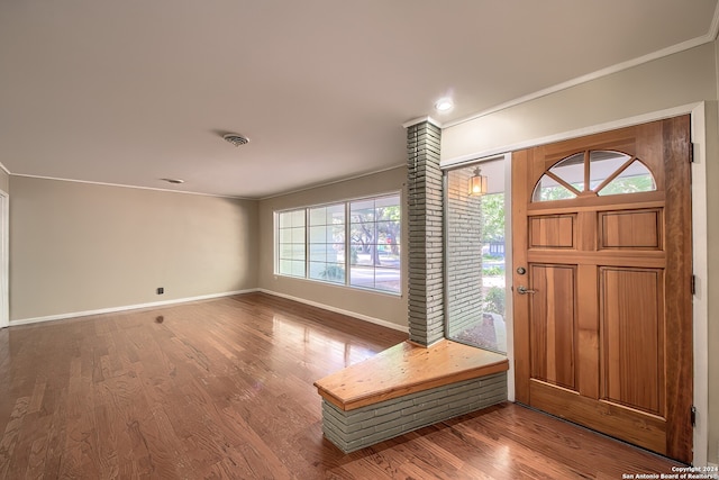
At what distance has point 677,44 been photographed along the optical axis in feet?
5.58

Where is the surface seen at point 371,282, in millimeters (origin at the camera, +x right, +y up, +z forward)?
(203, -735, 4949)

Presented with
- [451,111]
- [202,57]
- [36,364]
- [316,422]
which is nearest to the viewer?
[202,57]

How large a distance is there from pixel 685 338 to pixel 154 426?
11.6 feet

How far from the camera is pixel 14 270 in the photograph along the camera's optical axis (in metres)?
4.62

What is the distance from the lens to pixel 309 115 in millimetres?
2619

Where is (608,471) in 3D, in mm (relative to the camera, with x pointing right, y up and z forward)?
(1432, -1332, 1654)

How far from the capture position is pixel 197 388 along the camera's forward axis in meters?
2.67

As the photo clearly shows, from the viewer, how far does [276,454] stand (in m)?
1.82

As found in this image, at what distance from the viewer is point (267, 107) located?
246cm

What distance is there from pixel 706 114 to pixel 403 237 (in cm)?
316

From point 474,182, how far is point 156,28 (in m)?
2.93

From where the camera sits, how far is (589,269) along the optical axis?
2.04 m

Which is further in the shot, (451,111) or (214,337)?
(214,337)

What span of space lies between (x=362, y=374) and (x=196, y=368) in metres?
2.03

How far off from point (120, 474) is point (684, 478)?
10.5 ft

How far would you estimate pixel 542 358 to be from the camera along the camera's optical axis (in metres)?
2.25

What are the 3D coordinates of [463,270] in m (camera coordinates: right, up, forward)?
(1.15, -0.33, 3.17)

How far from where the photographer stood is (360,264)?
5.17 m

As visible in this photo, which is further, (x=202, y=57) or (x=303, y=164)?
(x=303, y=164)

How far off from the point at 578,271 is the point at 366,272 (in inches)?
130

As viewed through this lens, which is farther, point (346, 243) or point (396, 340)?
point (346, 243)

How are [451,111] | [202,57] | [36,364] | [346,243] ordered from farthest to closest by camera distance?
[346,243] → [36,364] → [451,111] → [202,57]
